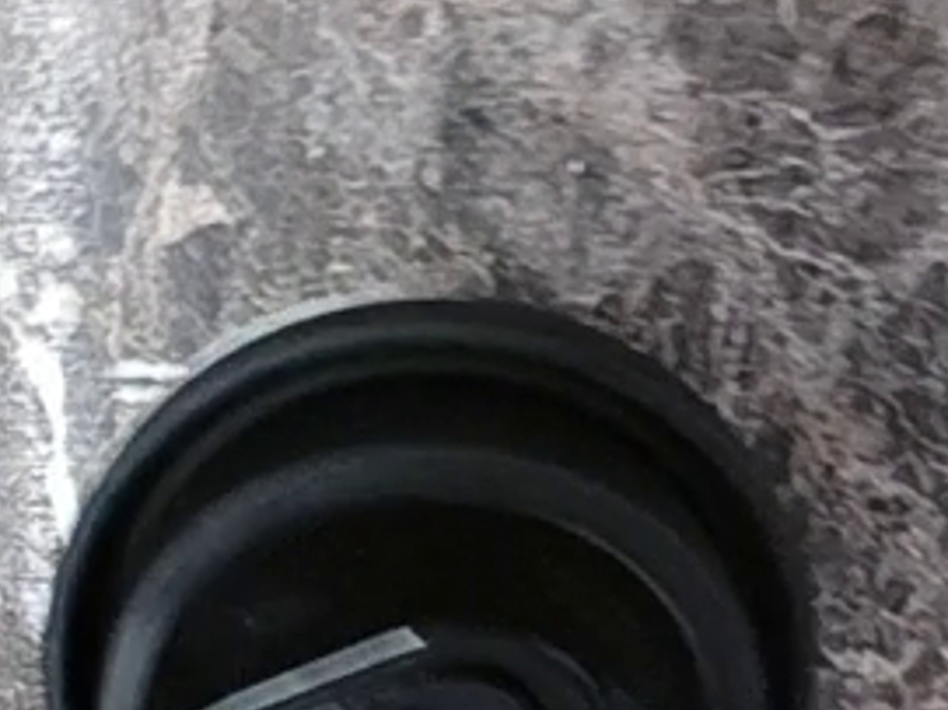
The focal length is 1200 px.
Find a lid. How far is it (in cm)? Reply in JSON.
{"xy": [432, 631], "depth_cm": 11.7}
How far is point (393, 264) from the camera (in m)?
0.23
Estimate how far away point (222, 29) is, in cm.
21.9
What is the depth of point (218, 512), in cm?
11.2
